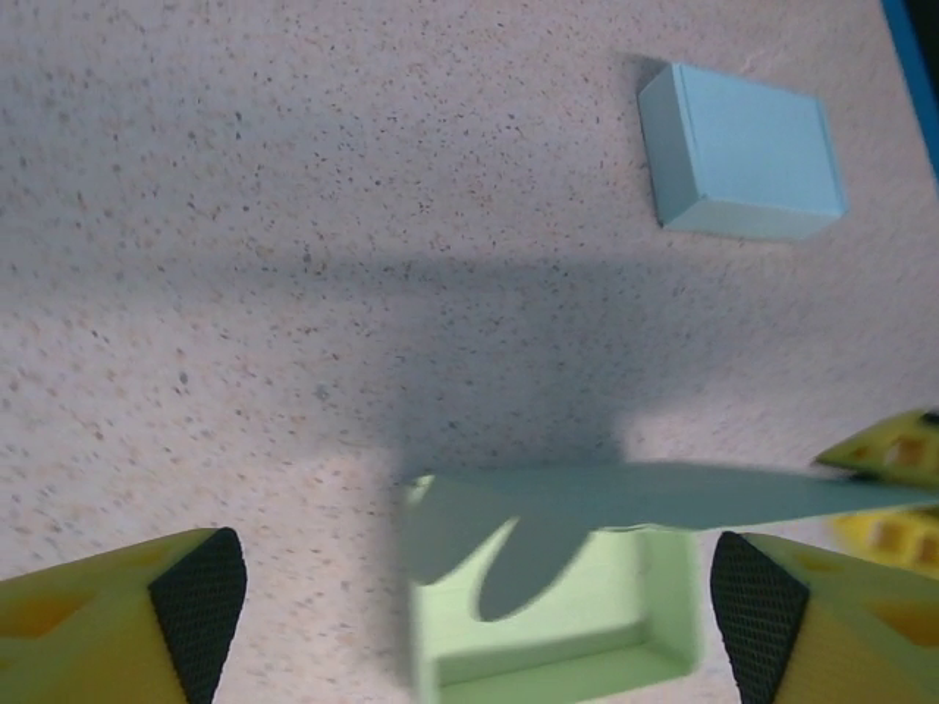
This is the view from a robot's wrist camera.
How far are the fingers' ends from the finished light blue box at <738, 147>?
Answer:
400 mm
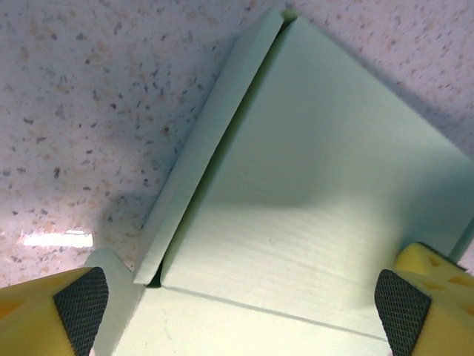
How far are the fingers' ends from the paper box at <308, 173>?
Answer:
46 mm
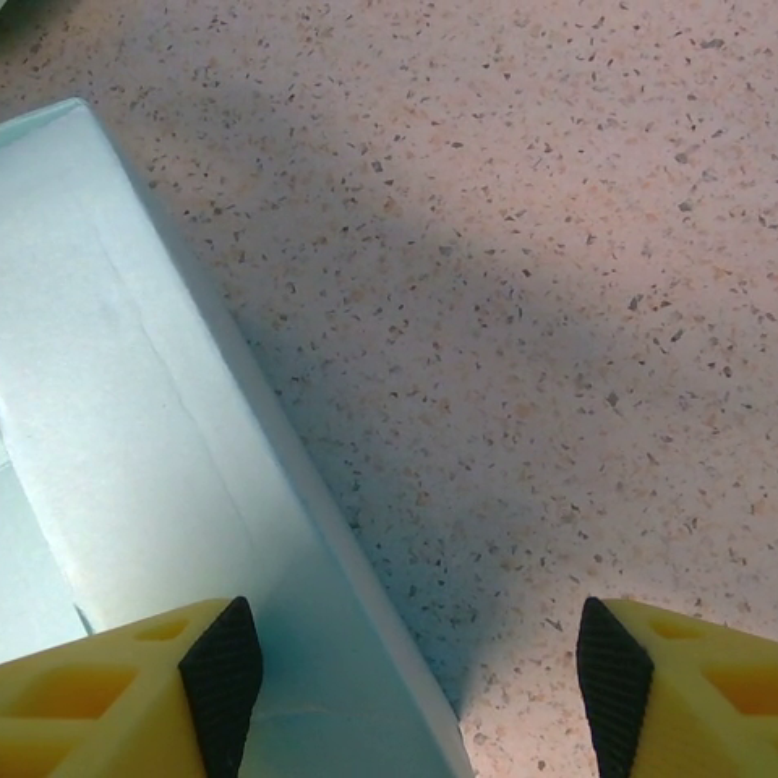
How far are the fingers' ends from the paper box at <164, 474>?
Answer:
47 mm
